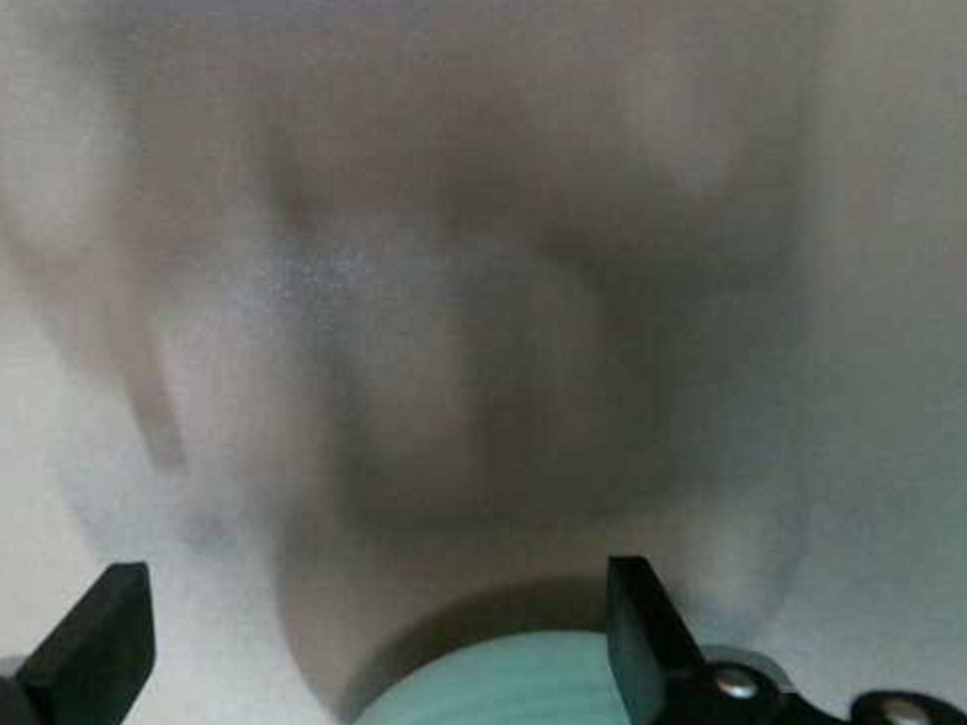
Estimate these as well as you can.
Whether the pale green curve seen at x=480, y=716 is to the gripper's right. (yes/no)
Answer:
yes
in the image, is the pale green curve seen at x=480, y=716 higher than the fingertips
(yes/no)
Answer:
No.
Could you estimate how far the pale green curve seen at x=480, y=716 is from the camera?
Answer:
Depth: 0.168 m.
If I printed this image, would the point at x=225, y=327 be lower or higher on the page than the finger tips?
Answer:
The point at x=225, y=327 is higher in the image.
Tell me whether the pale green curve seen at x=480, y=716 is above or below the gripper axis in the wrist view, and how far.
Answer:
The pale green curve seen at x=480, y=716 is 0.035 m down.
